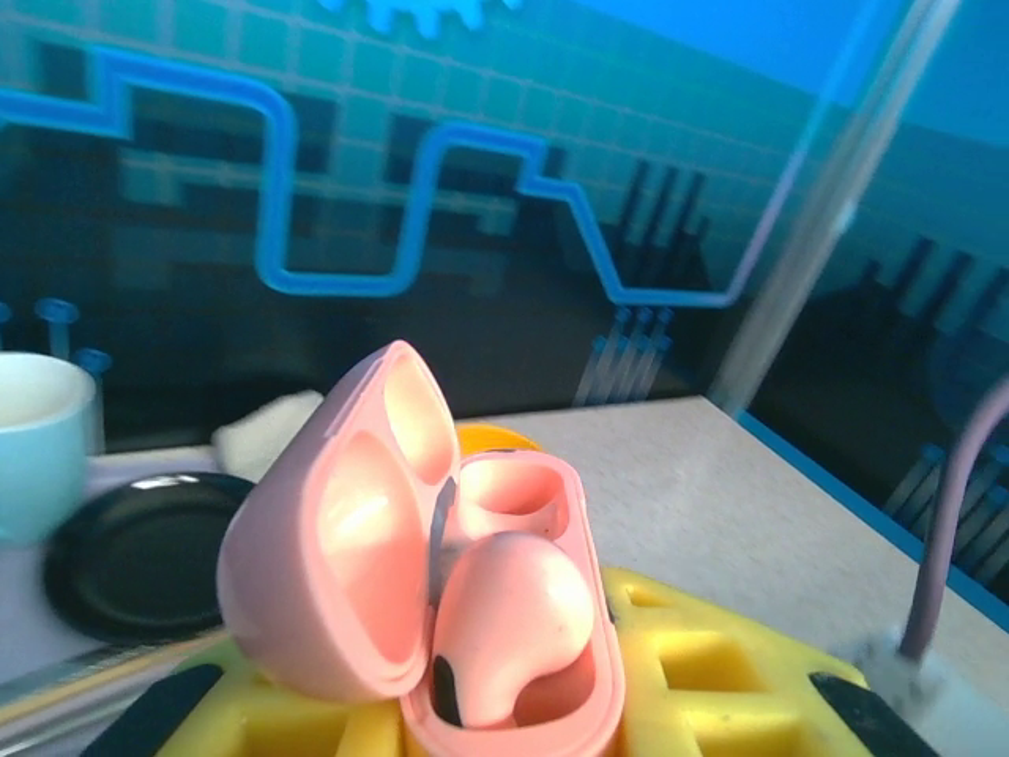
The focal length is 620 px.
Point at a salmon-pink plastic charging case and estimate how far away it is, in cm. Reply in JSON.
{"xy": [323, 595], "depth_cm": 5.1}
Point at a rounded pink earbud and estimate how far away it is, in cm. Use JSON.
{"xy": [516, 611], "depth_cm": 5.5}
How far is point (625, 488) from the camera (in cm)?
63.6
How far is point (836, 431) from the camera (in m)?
0.797
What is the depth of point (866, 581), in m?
0.608
